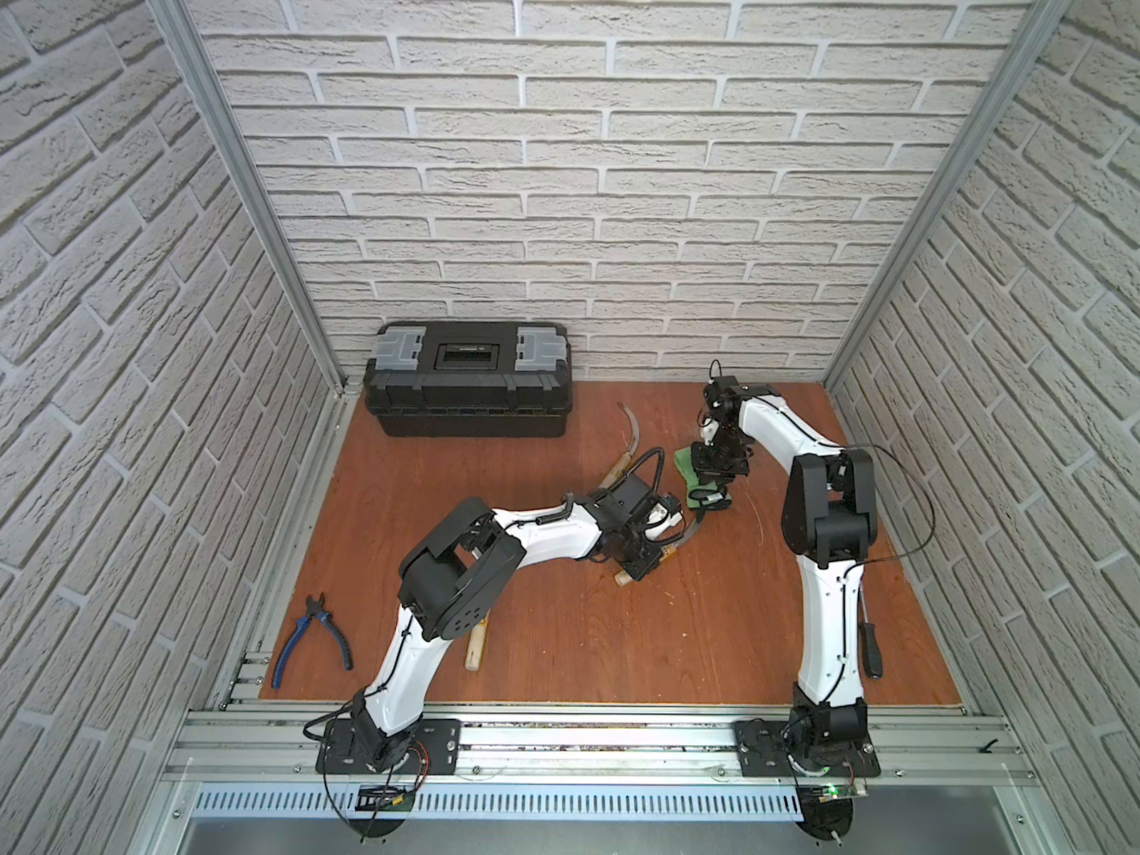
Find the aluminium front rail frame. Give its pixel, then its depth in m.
(676, 749), 0.772 m
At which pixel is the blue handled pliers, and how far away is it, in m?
(315, 609), 0.876 m
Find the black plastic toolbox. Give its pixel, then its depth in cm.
(424, 377), 99.7 cm
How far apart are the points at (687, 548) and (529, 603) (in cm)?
31.1
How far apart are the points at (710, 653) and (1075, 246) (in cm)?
75.7
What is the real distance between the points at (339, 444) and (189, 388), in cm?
38.8
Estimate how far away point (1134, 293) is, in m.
0.60
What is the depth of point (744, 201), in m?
0.94
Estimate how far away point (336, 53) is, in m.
0.76
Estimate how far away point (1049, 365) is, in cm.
70.6
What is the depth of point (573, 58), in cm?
76.1
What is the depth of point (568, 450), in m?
1.11
